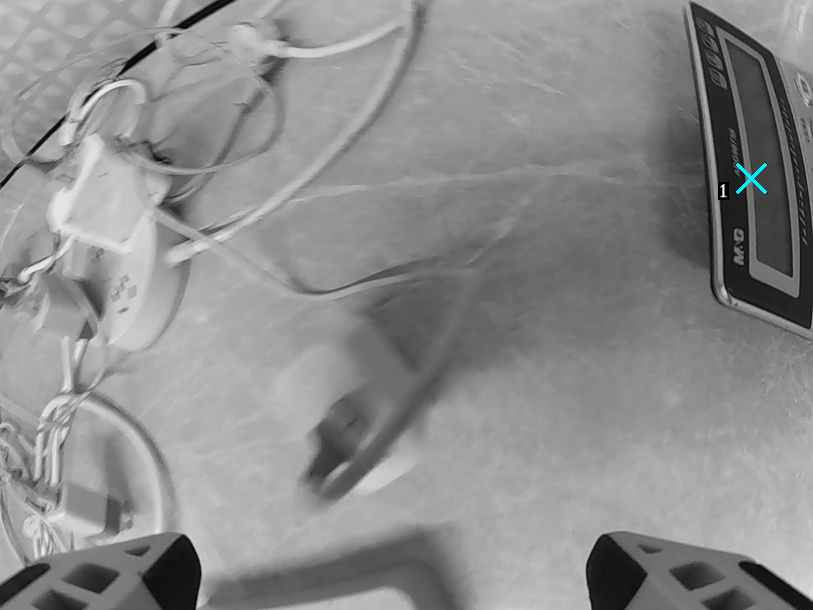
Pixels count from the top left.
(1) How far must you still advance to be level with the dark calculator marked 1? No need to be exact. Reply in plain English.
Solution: Something like 0.07 m.
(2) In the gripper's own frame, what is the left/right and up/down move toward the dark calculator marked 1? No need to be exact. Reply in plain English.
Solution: Roughly 0.13 m to the right and 0.08 m up.
